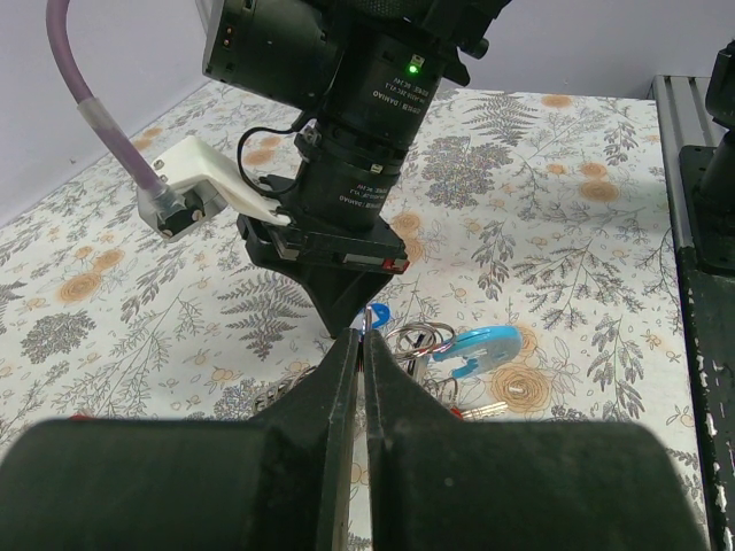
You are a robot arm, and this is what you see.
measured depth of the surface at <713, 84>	13.9 inches
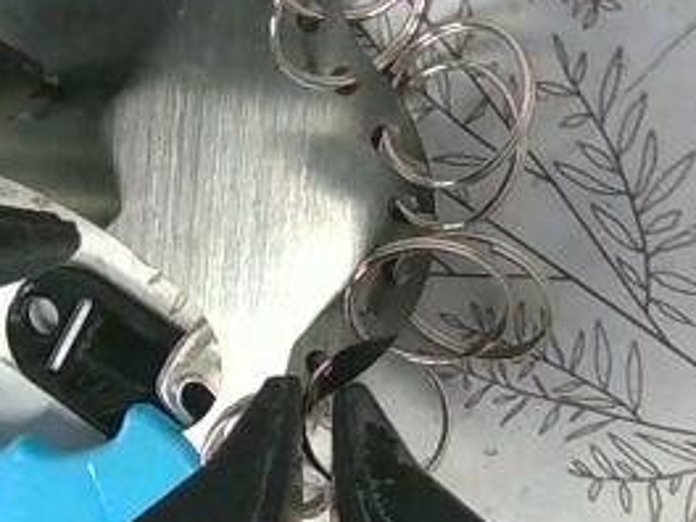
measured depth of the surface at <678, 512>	5.8 inches
